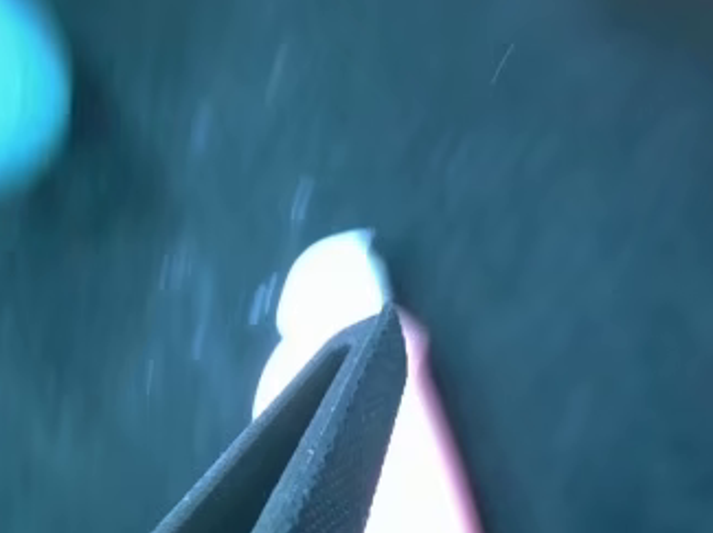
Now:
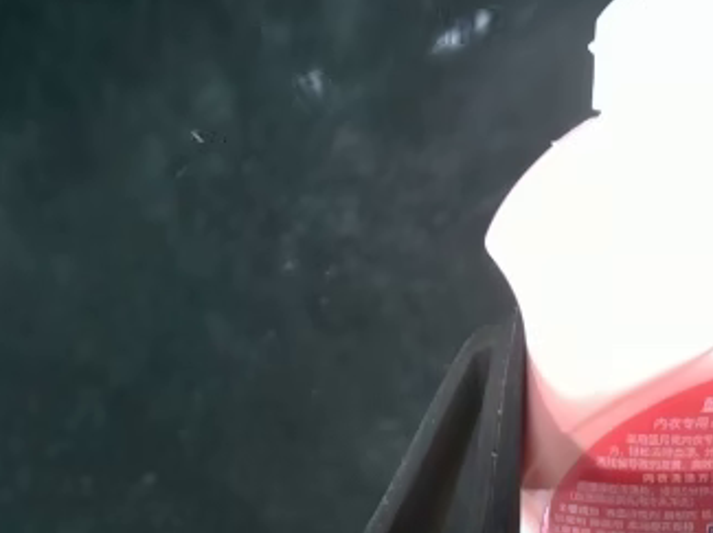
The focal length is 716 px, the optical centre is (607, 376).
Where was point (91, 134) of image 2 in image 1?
[101, 397]
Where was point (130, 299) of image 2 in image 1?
[127, 476]
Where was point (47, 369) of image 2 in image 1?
[92, 523]
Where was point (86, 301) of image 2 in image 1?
[107, 482]
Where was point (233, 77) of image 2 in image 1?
[159, 356]
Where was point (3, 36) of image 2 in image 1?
[61, 361]
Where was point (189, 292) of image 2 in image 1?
[154, 466]
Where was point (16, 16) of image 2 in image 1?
[66, 351]
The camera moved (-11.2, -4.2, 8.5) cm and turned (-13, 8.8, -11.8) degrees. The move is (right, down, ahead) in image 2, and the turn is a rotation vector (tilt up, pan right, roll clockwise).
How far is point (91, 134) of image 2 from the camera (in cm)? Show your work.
Same point in image 1: (101, 397)
Lens distortion: too large to triangulate
Depth ≈ 11.7 cm
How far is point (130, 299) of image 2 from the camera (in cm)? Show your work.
Same point in image 1: (127, 476)
Lens distortion: small
Corrected for the turn = (127, 476) rotated by (13, -8.8, 11.8) degrees = (-53, 189)
Shift in x = -53 - 130 = -183 px
Pixels from centre = -53 - 607 = -660 px
Depth = (focal length · move right - pixels from centre · move ahead) / shift = (716 · (-11.2) - (-660) · 8.5) / (-183) = (-8019.2 - (-5610)) / (-183) = -2409.2 / (-183) = 13.2 cm
